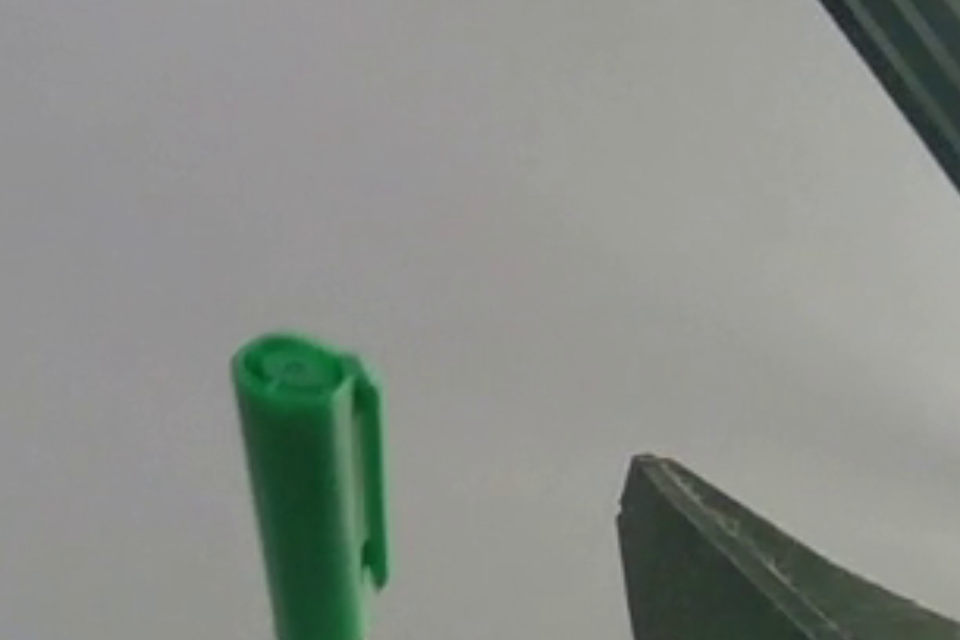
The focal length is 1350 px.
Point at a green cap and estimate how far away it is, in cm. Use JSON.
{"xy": [309, 396], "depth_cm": 13.1}
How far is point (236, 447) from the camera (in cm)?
83.2
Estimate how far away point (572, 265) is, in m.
0.852
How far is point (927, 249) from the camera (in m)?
0.868
